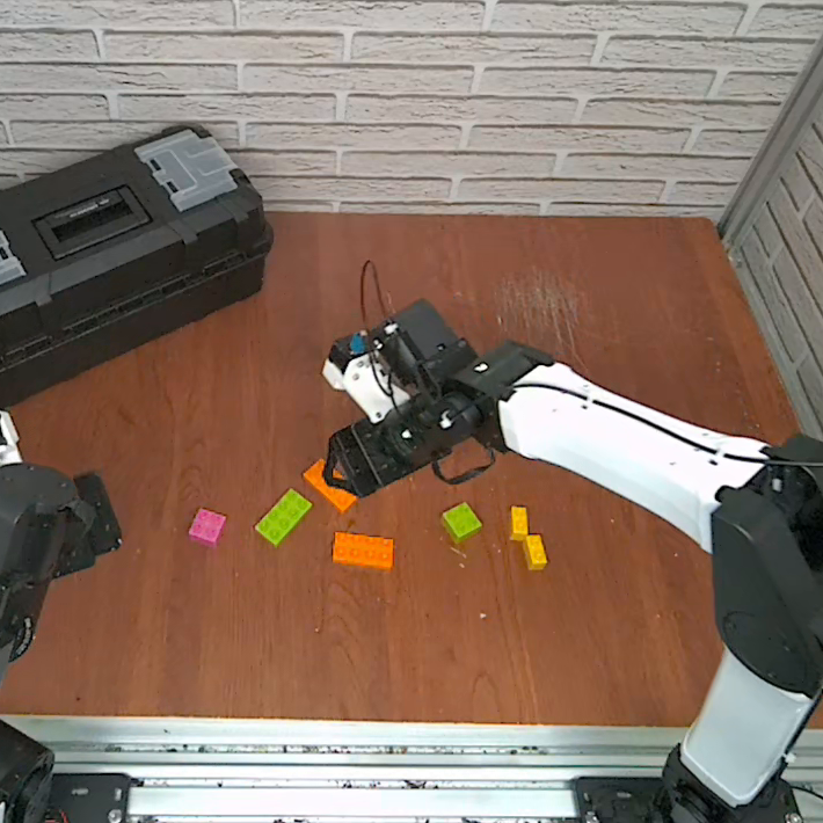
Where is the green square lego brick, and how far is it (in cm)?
(461, 523), 92.7 cm
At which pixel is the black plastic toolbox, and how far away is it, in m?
(31, 304), 0.926 m
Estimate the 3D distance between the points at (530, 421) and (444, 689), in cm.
37.3
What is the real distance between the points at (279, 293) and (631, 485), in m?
0.660
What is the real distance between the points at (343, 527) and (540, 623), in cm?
22.6
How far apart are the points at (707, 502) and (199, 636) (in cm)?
54.5
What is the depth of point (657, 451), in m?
0.542
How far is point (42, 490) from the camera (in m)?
0.555
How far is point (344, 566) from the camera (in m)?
0.907
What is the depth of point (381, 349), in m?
0.744
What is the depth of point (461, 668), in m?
0.846
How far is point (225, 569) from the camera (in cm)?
90.7
